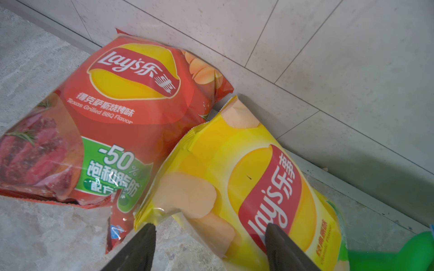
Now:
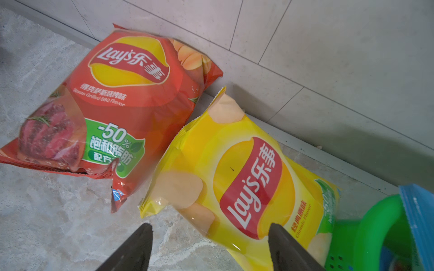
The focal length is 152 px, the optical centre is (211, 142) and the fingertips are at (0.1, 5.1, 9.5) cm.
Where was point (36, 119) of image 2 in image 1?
[17, 135]
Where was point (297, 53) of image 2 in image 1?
[319, 76]
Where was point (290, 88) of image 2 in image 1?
[305, 110]
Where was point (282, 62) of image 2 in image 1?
[301, 84]
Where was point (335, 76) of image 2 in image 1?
[355, 103]
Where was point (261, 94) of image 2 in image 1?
[272, 113]
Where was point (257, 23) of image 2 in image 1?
[280, 42]
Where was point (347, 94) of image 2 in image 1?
[364, 121]
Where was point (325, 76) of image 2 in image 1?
[344, 102]
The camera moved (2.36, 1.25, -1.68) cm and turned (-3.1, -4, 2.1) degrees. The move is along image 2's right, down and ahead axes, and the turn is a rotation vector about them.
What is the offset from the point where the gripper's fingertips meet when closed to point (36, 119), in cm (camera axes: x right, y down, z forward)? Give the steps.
In image 1: (17, 135)
Lens distortion: small, but non-square pixels can throw off triangulation
Depth by eye ~ 13.0 cm
Right of the camera = (x - centre x) * depth / focal length = (36 - 211) * 13.0 / 152 = -15.0 cm
Down from the camera = (y - centre y) * depth / focal length = (119 - 142) * 13.0 / 152 = -2.0 cm
From the fingertips = (right, down, depth) - fingertips = (-15.0, -2.0, 13.0) - (0.1, 5.1, 9.5) = (-15.1, -7.1, 3.5) cm
Between the fingers? no
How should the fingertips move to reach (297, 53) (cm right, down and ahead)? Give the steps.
In image 1: (319, 76)
Lens distortion: small
Corrected for the turn = (319, 76) rotated by (3.1, 4, -2.1) degrees = (336, 57)
Parallax in x = 336 - 297 = 39 px
Pixels from centre = 336 - 211 = 125 px
Depth = (focal length * move right - pixels from centre * move ahead) / parallax = (152 * 2.36 - 125 * (-1.68)) / 39 = (358.72 - (-210)) / 39 = 568.72 / 39 = 14.6 cm
Right of the camera ~ 8.3 cm
Down from the camera ~ -8.0 cm
From the fingertips = (right, down, depth) - fingertips = (8.3, -8.0, 14.6) - (0.1, 5.1, 9.5) = (8.2, -13.1, 5.1) cm
Between the fingers? no
